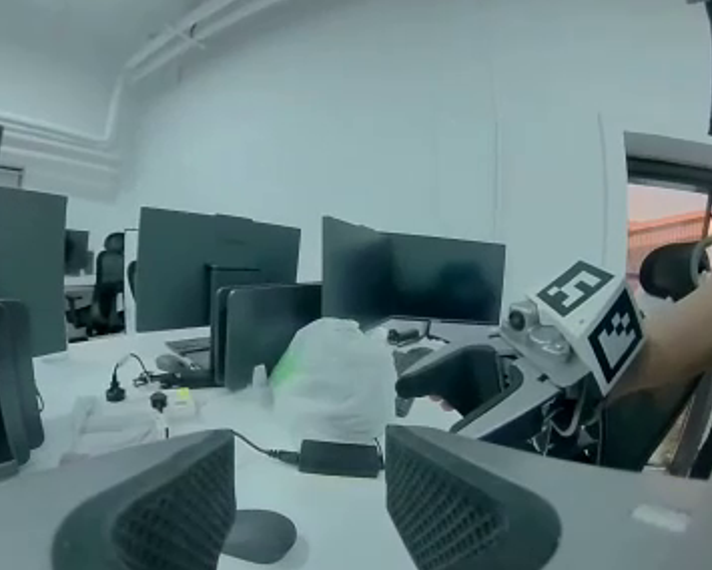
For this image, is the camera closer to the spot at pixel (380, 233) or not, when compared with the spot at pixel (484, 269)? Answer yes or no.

Yes.

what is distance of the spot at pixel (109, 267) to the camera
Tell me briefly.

I'd say 189.0 centimeters.

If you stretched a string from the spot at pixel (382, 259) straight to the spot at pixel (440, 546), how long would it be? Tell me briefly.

Straight line: 104.2 centimeters.

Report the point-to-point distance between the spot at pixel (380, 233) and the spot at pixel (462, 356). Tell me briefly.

Just about 83.4 centimeters.

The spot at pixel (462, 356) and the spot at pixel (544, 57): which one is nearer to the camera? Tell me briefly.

The spot at pixel (462, 356) is closest.

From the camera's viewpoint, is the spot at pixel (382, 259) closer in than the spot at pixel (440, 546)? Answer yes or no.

No.

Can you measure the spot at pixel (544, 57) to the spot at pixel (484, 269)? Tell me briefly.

My estimate is 114.5 centimeters.

